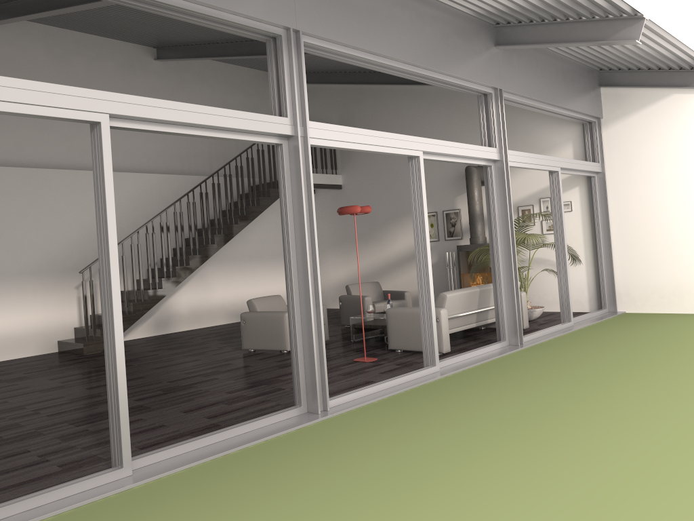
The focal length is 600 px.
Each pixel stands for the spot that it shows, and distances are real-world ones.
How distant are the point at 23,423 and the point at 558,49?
778 cm

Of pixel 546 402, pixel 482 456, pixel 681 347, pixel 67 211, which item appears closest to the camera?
pixel 482 456

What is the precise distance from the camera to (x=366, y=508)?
9.71 ft

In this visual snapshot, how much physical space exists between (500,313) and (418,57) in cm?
314

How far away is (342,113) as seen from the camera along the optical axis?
13.4 m

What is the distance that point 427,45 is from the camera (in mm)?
6124

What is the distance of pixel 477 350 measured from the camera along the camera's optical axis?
664cm

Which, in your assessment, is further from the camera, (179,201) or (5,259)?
(179,201)

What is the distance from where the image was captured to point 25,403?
601cm

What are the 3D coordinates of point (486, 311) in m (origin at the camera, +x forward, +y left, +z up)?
(7.77, -1.81, -0.95)

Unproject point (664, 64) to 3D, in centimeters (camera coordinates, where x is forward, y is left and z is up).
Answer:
(857, -453, 246)

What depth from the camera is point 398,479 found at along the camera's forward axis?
10.8 ft

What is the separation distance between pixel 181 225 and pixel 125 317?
1.85 meters

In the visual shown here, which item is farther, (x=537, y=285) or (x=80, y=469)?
(x=537, y=285)

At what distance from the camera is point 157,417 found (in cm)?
505

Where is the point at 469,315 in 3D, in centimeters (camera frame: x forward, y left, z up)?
(747, -152, -98)

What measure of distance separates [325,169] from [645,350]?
822cm

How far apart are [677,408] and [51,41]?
11402 mm

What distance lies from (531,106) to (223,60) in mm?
7698

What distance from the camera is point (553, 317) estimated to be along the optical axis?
9.49 metres

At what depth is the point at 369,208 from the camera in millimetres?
6948

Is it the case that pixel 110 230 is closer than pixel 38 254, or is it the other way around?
pixel 110 230

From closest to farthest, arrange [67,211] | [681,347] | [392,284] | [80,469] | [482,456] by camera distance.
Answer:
[482,456] → [80,469] → [681,347] → [67,211] → [392,284]
